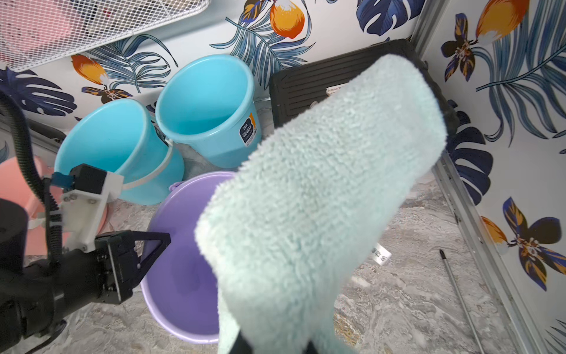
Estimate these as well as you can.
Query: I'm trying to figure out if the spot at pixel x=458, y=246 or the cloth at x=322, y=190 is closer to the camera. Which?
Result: The cloth at x=322, y=190 is closest.
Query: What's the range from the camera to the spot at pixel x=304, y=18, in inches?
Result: Roughly 17.9 in.
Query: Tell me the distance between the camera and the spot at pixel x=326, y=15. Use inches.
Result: Roughly 17.8 in from the viewpoint.
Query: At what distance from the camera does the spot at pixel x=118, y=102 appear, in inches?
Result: Roughly 18.0 in.
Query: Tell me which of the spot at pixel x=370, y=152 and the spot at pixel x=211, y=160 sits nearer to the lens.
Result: The nearer one is the spot at pixel x=370, y=152.
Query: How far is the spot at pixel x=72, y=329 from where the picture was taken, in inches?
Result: The spot at pixel x=72, y=329 sits about 18.0 in away.
